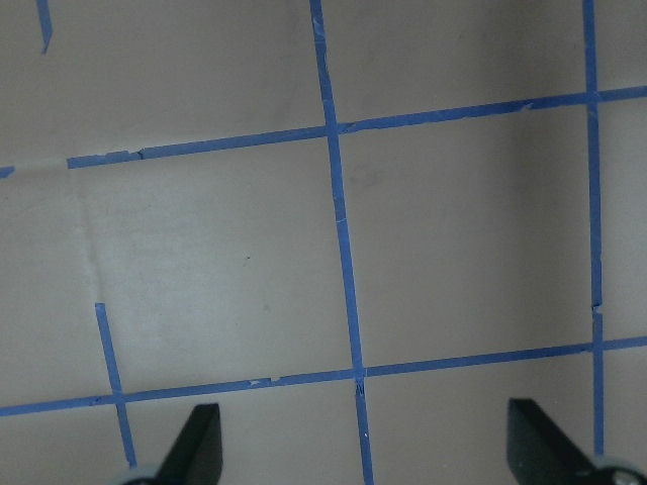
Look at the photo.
Question: distance the point at (90, 78) and the point at (125, 186)
(Unit: centimetres) Use a full sentence.
Answer: Taking depth into account, the point at (90, 78) and the point at (125, 186) are 10.2 centimetres apart.

Question: How far is the point at (623, 262) from me, looking through this camera (centimetres)? Use a full sentence.
Answer: Relative to the camera, the point at (623, 262) sits at a depth of 45.2 centimetres.

Question: How far does the camera sit from the point at (90, 78) (centimetres)? Use a full sentence.
Answer: The camera sees the point at (90, 78) at a depth of 42.8 centimetres.

Question: What's the depth of the point at (592, 378) in this frame (centimetres)? Use a full sentence.
Answer: Looking through the camera, the point at (592, 378) is about 47.2 centimetres away.

Question: How far does the point at (528, 245) sit from the point at (623, 262) (centimetres)? Use a full sentence.
Answer: The Euclidean distance from the point at (623, 262) to the point at (528, 245) measures 9.4 centimetres.

Question: Tell me the distance between the camera and the point at (125, 186). (Unit: centimetres) Use a full sentence.
Answer: Along the camera's viewing axis, the point at (125, 186) is 44.5 centimetres out.

Question: In this image, is the point at (123, 116) over 110 centimetres away from the camera? Return a boolean.
Answer: False

